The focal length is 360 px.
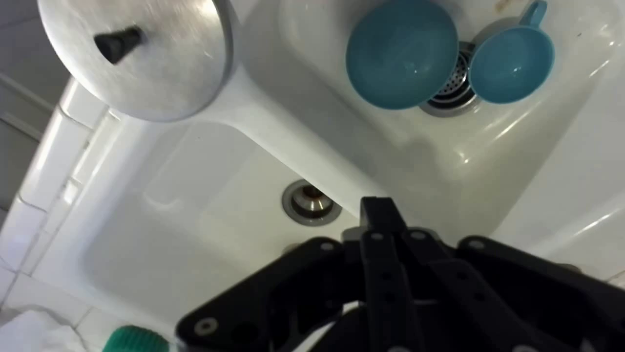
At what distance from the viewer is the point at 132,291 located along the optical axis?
0.567 metres

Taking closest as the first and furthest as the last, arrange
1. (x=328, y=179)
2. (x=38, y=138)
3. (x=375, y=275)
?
1. (x=375, y=275)
2. (x=328, y=179)
3. (x=38, y=138)

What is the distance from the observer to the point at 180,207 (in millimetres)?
685

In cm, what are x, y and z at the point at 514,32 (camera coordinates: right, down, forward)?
(24.9, -18.3, 44.8)

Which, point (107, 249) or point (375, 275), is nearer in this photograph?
point (375, 275)

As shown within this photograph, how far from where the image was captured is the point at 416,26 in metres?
0.455

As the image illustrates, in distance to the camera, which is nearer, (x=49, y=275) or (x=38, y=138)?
(x=49, y=275)

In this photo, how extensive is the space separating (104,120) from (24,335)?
1.439ft

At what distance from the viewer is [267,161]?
633mm

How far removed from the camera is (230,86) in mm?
355

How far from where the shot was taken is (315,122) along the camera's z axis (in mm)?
429

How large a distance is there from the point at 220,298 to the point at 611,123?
0.536 metres

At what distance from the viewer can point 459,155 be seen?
58.9 centimetres

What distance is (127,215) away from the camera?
61.9 cm

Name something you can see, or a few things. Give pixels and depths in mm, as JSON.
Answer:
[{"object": "double sink", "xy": [293, 146], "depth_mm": 403}, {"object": "blue bowl", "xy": [400, 58], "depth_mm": 480}, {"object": "blue cup", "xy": [512, 66], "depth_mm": 476}]

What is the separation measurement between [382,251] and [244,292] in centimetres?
4.6

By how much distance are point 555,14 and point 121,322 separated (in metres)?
0.773

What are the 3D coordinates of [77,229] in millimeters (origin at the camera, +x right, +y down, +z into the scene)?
(-307, 65, 465)
